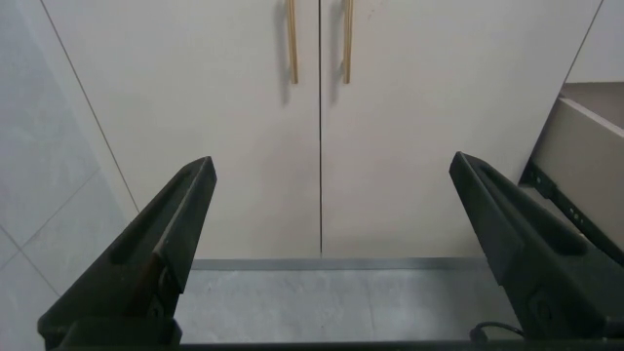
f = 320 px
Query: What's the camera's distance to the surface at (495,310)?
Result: 0.784m
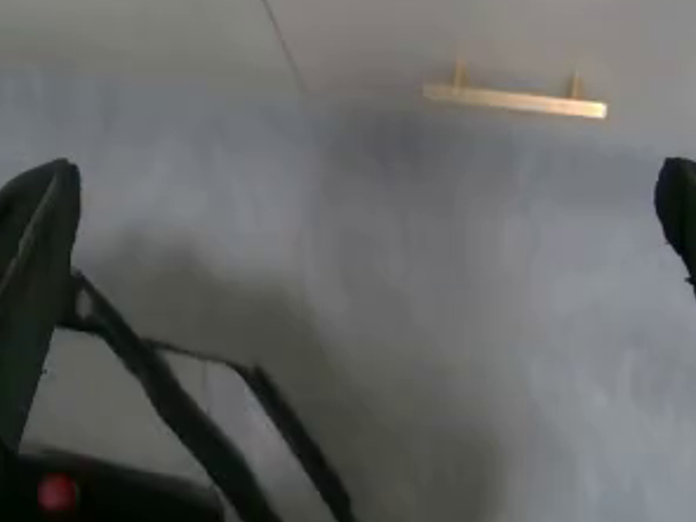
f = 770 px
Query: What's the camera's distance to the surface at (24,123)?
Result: 0.925m
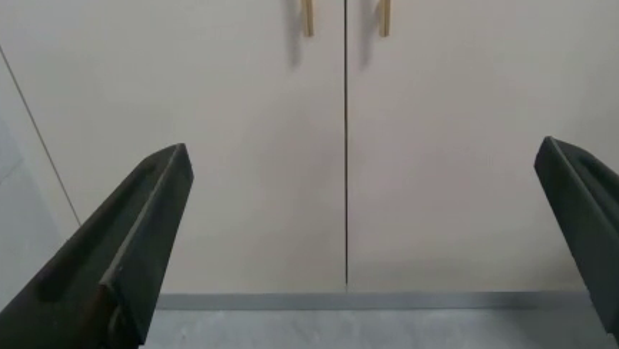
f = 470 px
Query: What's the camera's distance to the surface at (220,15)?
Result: 0.514m
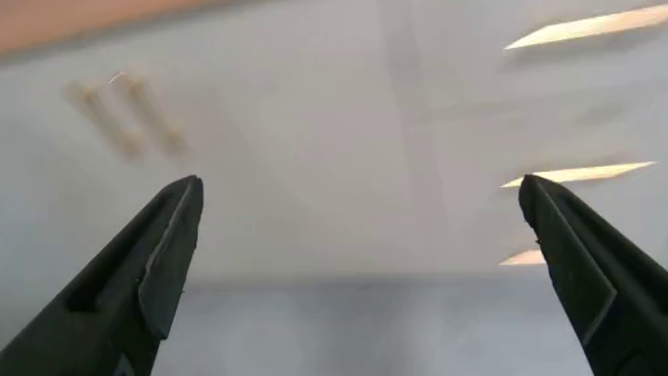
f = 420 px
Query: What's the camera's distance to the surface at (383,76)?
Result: 0.536m
